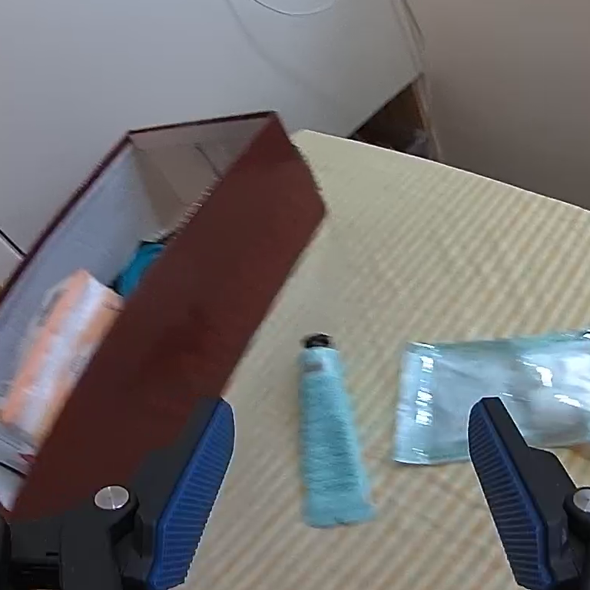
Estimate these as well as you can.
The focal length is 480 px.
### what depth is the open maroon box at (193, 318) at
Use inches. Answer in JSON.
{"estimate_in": 11.1}

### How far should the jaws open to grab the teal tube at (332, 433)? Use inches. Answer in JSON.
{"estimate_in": 1.3}

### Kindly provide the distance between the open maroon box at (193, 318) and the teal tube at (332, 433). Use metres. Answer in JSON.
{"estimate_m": 0.109}

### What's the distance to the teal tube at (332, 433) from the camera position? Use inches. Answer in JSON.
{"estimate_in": 10.0}

